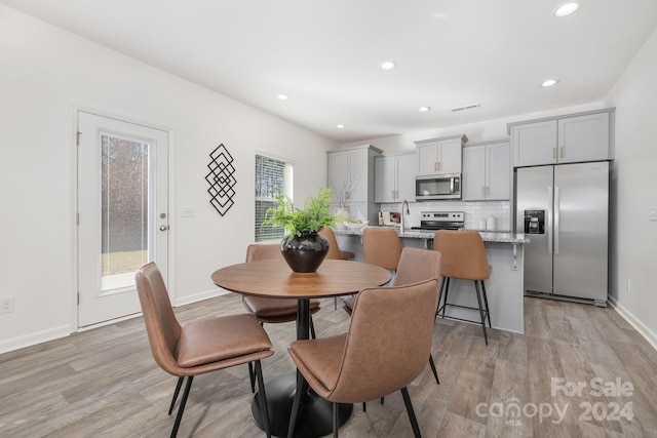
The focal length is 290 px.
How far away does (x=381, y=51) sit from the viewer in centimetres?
279

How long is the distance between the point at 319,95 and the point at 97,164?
2.56m

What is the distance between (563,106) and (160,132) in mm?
5285

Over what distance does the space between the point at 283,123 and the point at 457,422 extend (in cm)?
442

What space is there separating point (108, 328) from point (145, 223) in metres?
1.05

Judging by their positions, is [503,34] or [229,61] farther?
[229,61]

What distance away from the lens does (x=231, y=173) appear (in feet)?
12.9

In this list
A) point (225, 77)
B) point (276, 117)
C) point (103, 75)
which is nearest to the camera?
point (103, 75)

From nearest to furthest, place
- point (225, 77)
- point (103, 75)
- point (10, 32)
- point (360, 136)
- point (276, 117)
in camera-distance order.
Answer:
point (10, 32) → point (103, 75) → point (225, 77) → point (276, 117) → point (360, 136)

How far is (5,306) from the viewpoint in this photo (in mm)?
2254

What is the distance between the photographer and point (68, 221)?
2.54 metres

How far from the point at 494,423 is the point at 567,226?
3.20m

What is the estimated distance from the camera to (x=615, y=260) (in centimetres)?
344

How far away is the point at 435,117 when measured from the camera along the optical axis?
4.66 m

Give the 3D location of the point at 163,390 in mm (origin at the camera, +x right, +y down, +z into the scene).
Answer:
(-998, 1038, 1780)

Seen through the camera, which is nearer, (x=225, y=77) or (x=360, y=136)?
(x=225, y=77)

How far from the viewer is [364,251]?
299cm

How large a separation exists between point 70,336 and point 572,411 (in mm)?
3645

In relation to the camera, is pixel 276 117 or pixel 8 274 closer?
pixel 8 274

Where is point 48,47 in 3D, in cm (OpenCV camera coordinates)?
(-231, -142, 243)

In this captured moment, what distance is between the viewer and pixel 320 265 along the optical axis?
188 cm

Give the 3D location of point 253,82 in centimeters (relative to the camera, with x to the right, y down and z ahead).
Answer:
(-88, -160, 345)

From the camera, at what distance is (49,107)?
2.43 m
